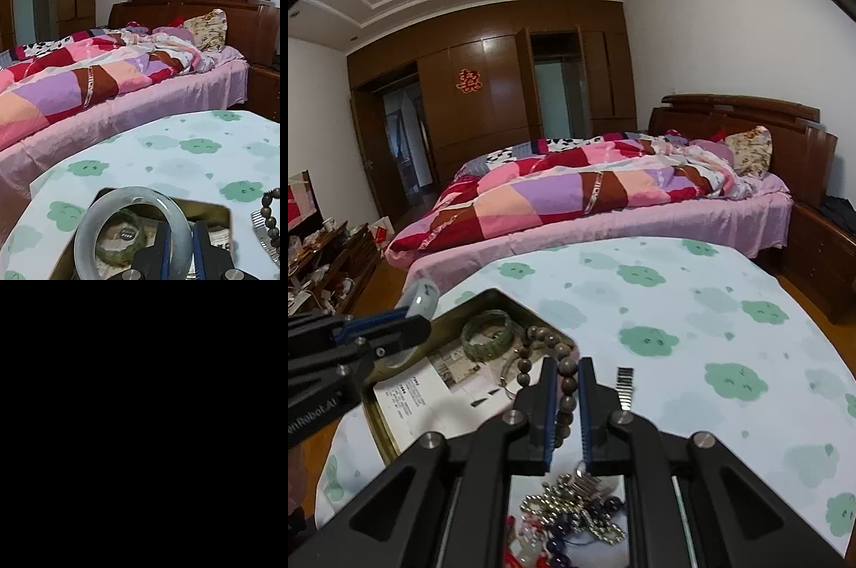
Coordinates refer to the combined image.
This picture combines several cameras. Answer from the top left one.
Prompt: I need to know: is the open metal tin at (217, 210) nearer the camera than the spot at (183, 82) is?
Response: Yep.

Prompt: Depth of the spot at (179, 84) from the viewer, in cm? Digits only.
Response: 119.6

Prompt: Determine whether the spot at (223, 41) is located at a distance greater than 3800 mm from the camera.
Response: Nope.

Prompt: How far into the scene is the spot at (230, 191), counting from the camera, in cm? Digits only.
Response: 30.9

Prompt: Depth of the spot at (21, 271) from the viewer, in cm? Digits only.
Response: 21.2

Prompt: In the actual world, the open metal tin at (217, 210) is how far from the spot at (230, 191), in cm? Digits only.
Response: 8.3

